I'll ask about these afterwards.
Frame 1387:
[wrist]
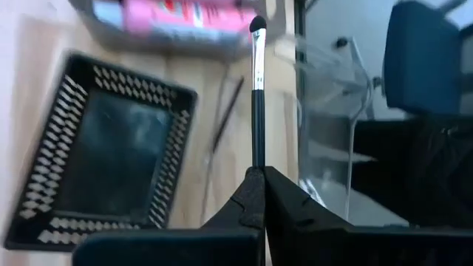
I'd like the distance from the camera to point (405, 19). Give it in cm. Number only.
98.0
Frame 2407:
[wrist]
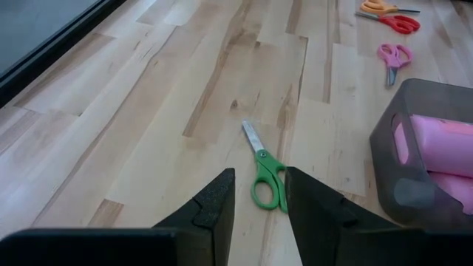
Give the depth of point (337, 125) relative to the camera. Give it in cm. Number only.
31.2
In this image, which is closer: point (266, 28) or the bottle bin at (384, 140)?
bottle bin at (384, 140)
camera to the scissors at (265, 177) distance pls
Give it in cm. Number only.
26.0
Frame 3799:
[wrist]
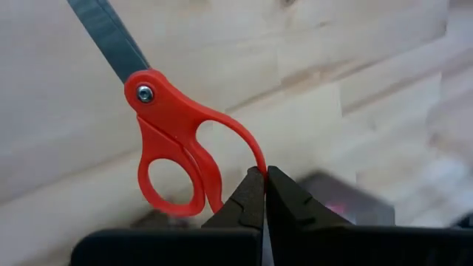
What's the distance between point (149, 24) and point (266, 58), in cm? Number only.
9.8
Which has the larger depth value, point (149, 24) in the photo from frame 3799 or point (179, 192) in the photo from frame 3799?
point (179, 192) in the photo from frame 3799
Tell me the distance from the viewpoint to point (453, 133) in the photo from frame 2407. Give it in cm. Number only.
20.0
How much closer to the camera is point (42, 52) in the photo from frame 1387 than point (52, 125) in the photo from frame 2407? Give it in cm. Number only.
5.5
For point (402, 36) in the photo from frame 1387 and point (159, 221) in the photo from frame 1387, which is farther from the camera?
point (402, 36) in the photo from frame 1387
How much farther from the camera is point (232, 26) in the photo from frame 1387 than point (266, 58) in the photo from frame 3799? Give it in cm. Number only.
5.3
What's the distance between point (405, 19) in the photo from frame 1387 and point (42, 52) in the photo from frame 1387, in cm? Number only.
122.5
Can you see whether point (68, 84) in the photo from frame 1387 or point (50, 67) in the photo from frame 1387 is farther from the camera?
point (50, 67) in the photo from frame 1387
